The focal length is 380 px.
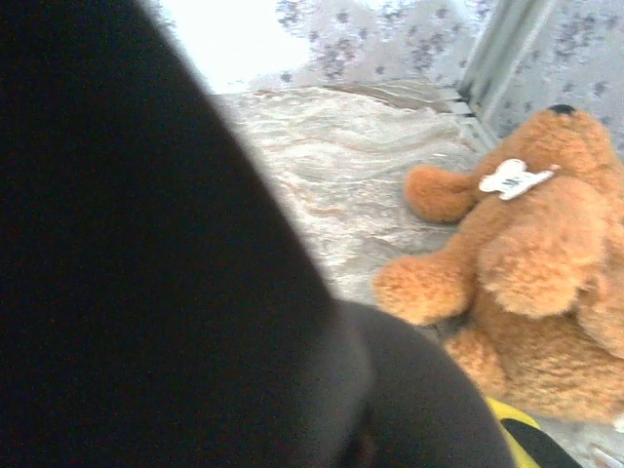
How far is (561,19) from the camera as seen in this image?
0.379 metres

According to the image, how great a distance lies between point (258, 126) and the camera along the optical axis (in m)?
0.402

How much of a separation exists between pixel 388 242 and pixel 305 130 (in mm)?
157

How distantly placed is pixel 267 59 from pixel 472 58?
0.259m

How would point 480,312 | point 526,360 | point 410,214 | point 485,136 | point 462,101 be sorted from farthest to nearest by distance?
point 462,101
point 485,136
point 410,214
point 480,312
point 526,360

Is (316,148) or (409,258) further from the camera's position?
(316,148)

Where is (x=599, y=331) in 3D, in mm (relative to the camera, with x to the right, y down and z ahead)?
(147, 50, 193)

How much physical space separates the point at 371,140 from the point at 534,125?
16.1cm

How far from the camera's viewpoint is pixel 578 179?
0.257 metres

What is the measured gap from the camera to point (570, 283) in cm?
18.9

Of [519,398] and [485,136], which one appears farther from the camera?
[485,136]

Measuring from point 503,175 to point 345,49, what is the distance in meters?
0.235

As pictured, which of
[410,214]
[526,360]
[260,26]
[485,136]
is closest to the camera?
[526,360]

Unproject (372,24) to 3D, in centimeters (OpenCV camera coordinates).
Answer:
(6.4, -22.6, 40.8)

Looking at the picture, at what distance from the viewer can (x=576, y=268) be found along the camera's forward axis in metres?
0.189

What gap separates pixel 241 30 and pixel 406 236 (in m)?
0.259

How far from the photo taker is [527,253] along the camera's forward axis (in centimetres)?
19.1

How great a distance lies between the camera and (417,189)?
33.9cm

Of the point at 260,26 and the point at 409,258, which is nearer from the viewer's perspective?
the point at 409,258

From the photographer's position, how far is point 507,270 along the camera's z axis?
0.193 meters

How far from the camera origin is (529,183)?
0.260 metres

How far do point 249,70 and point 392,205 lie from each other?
0.711 feet

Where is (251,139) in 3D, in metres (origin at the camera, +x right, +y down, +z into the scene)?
(-0.064, -0.097, 0.390)
